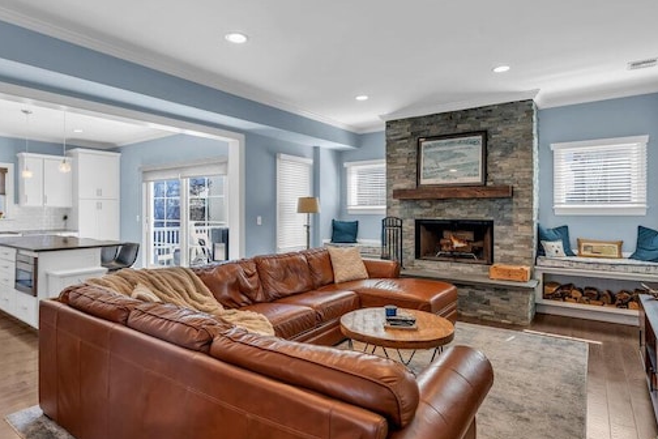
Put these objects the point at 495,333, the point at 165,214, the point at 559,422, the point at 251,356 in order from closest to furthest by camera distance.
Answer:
the point at 251,356
the point at 559,422
the point at 495,333
the point at 165,214

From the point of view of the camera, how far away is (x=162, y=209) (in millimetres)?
7143

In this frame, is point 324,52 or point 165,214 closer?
point 324,52

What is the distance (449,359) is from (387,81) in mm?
3580

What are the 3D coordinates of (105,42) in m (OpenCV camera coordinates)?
(-1.90, -1.50, 3.27)

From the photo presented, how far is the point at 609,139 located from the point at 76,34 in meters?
5.79

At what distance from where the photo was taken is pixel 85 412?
6.49 feet

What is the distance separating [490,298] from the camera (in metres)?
4.96

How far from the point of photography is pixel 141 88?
3.64 metres

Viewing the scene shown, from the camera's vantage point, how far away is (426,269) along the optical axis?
568cm

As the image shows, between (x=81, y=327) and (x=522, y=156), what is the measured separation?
4.90m

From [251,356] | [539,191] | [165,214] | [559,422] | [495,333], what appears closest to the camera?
[251,356]

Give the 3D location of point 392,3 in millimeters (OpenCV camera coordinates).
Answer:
(436, -1503, 2767)

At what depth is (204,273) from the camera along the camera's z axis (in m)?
3.31

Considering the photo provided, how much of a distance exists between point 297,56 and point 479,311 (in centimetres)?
367

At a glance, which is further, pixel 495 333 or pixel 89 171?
pixel 89 171

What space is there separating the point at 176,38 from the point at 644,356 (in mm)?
4481

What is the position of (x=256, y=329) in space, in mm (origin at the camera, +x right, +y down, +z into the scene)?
(-487, 733, 2654)

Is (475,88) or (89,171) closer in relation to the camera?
(475,88)

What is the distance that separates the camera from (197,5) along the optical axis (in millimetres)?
2738

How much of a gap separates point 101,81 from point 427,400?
139 inches

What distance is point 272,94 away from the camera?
4.87 m

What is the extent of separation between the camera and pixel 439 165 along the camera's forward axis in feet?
18.4
